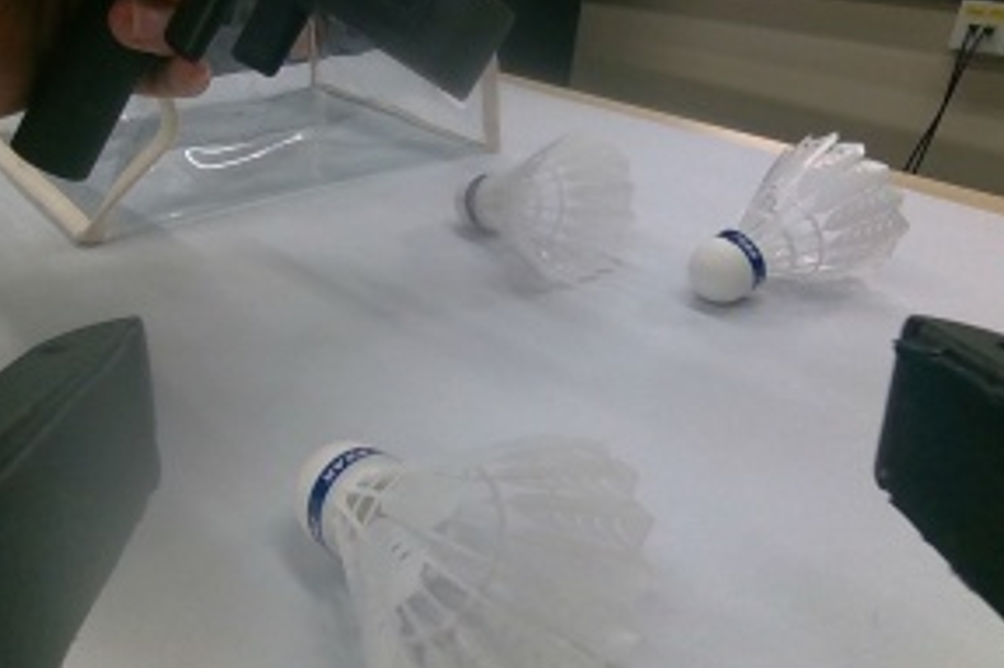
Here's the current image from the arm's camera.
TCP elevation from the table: 8.4cm
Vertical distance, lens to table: 14.6cm
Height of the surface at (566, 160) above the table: 4.1cm
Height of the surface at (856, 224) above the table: 3.1cm
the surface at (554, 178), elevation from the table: 3.5cm
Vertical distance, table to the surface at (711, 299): 0.0cm
